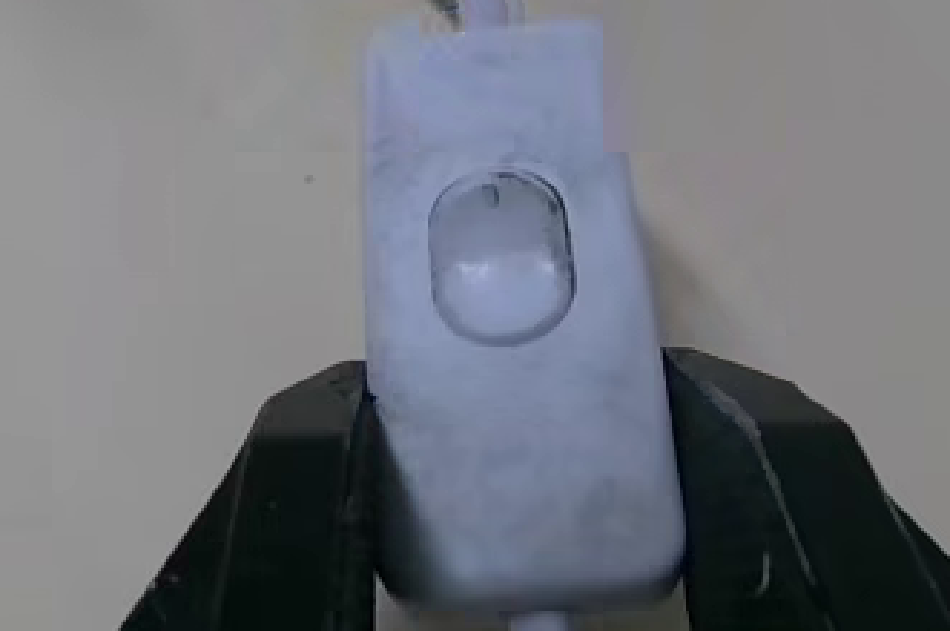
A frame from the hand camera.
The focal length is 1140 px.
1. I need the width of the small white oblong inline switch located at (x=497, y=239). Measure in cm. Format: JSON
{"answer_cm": 1.1}
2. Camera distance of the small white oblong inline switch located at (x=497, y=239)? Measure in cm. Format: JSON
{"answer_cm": 9.5}
